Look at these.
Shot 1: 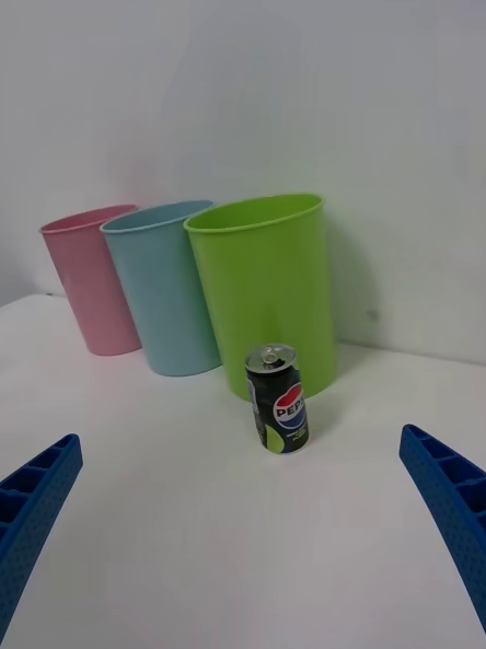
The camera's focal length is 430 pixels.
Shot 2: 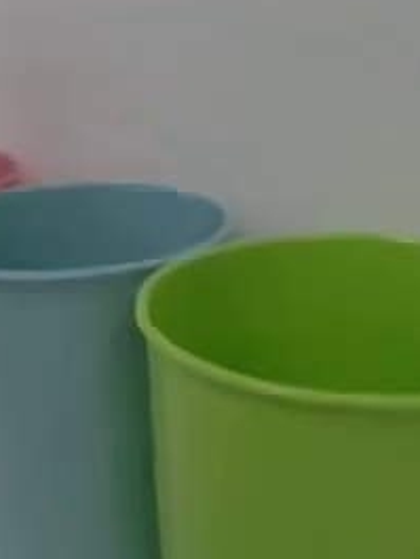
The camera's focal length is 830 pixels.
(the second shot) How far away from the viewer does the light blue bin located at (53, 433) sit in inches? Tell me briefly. 14.4 inches from the camera.
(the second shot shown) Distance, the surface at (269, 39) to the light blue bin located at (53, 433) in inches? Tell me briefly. It's about 8.6 inches.
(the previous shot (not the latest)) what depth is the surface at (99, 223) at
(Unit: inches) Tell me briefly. 25.1 inches.
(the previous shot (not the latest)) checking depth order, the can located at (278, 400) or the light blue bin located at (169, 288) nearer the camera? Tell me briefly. I'd say the can.
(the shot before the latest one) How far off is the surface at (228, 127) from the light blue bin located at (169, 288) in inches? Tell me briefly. Close to 9.2 inches.
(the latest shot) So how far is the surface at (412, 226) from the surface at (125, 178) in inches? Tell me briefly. Estimated: 7.6 inches.
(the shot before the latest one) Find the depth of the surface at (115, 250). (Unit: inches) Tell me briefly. Depth: 22.3 inches.
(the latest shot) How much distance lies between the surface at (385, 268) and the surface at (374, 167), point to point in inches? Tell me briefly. Just about 2.1 inches.
